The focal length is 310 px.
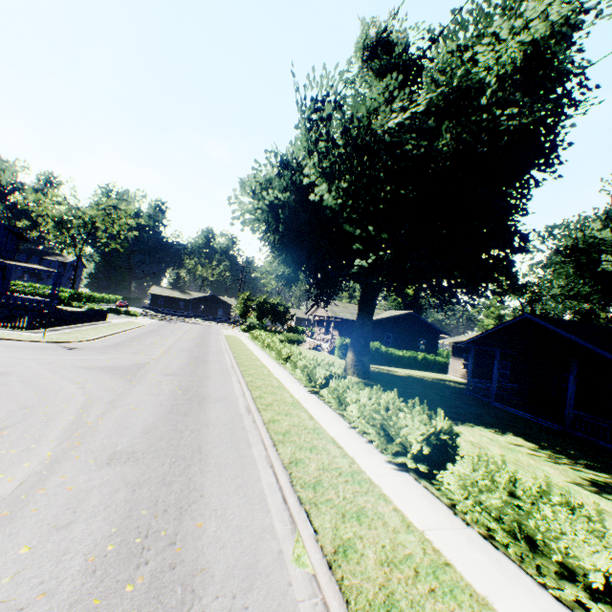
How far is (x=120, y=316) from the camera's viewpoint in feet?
139

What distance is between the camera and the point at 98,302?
2645 inches

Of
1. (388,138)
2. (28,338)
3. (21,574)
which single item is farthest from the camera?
(28,338)

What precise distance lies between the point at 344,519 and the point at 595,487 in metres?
8.45

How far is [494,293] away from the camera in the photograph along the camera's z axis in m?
14.0

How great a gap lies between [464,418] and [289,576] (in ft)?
43.3

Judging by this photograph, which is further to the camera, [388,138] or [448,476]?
[388,138]

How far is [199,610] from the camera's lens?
339 cm

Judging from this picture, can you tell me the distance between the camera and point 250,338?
121 ft

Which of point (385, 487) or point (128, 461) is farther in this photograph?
point (385, 487)

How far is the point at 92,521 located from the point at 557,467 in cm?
1265

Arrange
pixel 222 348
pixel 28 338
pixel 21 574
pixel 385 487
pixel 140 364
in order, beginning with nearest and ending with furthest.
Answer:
pixel 21 574 → pixel 385 487 → pixel 140 364 → pixel 28 338 → pixel 222 348

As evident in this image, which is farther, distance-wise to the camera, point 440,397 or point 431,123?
point 440,397

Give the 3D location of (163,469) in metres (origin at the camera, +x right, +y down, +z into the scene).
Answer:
(-2.82, 3.25, 6.07)

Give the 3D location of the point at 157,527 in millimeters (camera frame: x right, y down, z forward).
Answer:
(-2196, 3270, 4520)

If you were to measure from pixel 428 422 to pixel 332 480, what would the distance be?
3.32m

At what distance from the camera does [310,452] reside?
7.71 m

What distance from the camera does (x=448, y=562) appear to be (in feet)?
15.1

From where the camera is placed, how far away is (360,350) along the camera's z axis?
2219 centimetres

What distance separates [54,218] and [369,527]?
70104 mm

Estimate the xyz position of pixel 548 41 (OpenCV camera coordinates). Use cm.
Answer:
(818, -892, 1033)

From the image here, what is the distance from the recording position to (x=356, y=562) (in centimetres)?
430

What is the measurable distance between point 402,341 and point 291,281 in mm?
19127
